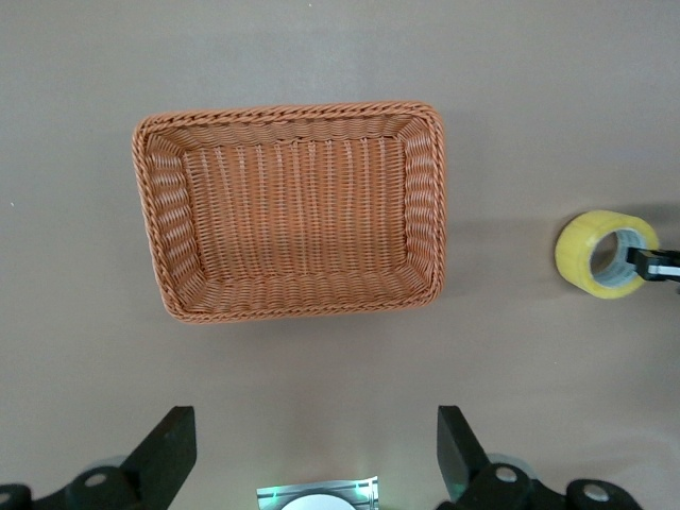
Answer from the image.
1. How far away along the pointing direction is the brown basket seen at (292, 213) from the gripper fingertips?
The brown basket seen at (292, 213): 375 mm.
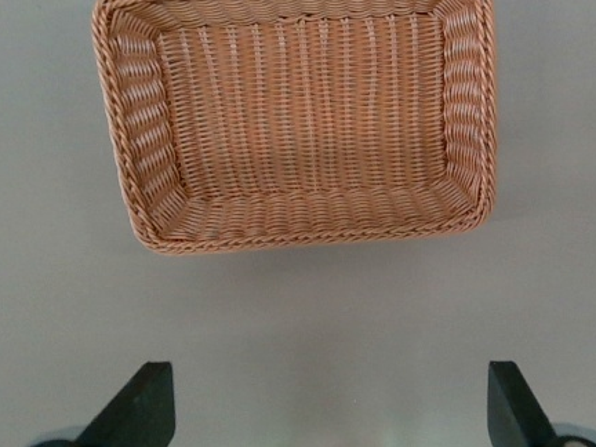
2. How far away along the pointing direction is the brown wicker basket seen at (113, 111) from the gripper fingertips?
The brown wicker basket seen at (113, 111): 303 mm.
